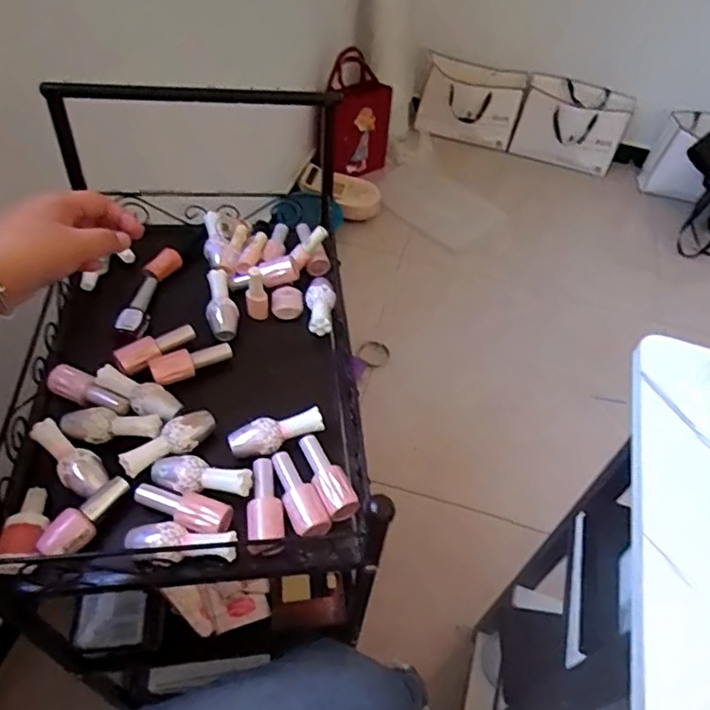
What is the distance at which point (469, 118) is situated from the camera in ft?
6.83

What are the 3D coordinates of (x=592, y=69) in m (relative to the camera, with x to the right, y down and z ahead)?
(0.867, -1.043, 2.076)

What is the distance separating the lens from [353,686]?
1.901 feet

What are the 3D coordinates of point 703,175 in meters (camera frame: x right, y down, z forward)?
(1.195, -0.614, 1.941)

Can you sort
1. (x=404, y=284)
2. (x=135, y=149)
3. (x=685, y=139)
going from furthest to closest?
1. (x=685, y=139)
2. (x=404, y=284)
3. (x=135, y=149)

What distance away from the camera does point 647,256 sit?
188.5 centimetres

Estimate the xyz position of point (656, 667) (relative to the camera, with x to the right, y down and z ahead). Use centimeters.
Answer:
(20.4, 21.2, 38.8)

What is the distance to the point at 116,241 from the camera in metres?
0.52

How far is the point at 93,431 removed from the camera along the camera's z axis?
1.821 ft

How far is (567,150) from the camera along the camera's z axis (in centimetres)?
206.4

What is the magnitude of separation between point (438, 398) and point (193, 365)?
831 millimetres

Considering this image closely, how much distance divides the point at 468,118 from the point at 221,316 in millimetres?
1729

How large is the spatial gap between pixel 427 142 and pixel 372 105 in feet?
1.21

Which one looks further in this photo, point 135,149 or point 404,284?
point 404,284

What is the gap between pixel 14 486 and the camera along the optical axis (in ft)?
1.71

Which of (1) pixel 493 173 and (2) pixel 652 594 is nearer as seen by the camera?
(2) pixel 652 594

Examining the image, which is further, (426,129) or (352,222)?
(426,129)

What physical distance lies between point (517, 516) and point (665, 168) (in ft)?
4.75

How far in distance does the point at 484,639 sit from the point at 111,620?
63.9cm

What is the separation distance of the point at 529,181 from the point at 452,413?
3.862 ft

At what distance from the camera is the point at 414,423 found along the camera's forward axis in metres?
1.36

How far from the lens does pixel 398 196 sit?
193.7cm

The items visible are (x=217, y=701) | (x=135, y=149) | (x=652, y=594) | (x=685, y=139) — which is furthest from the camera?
(x=685, y=139)
